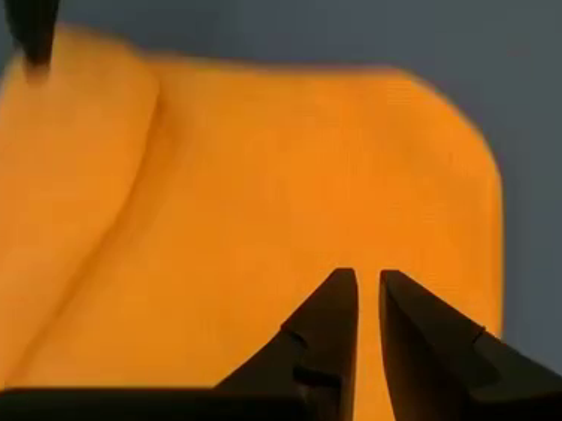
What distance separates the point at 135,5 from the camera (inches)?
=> 11.1
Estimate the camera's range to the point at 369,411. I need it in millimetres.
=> 204
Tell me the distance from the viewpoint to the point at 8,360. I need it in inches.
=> 8.3
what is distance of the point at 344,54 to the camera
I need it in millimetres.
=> 269
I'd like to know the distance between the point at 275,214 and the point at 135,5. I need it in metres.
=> 0.153
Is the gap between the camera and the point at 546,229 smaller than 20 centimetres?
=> no
